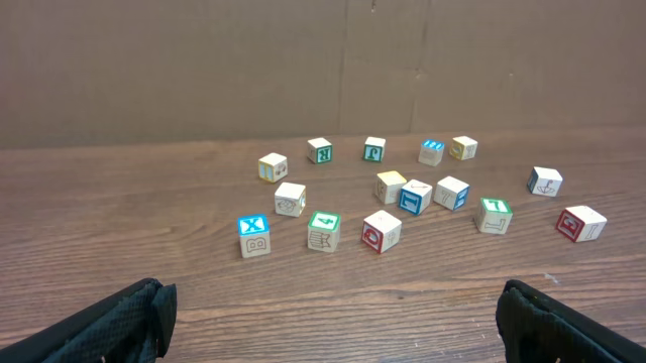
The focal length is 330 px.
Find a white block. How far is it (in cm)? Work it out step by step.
Location: (290, 193)
Edge pixels: (290, 183), (290, 215)
Apparent size = 215 − 183 = 32 px
Physical size ≈ 4.0 cm
Depth = focal length × physical size / apparent size = 330 × 4.0 / 32 = 41.2 cm
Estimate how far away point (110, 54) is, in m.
0.528
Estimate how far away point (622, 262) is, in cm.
35.3
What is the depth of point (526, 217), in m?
0.422
